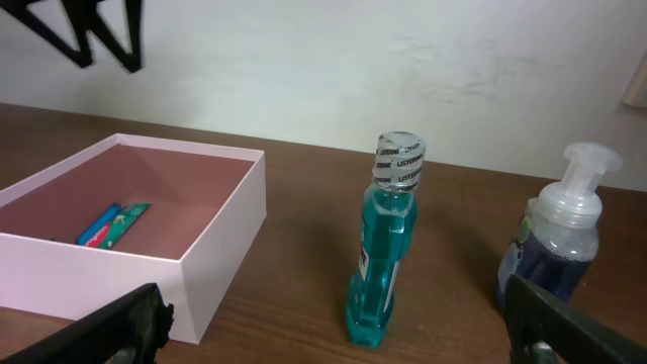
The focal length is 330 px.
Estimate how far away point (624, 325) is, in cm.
31.2
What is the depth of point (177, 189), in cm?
41.9
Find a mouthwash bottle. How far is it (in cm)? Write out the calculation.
Position in the image: (389, 212)
Endpoints: (360, 235), (409, 243)
Size in the image = √((409 - 360)² + (243 - 235)²) = 50 px
Real size ≈ 3.3 cm
Depth = focal length × real size / size in the image = 330 × 3.3 / 50 = 21.8 cm
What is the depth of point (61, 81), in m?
0.699
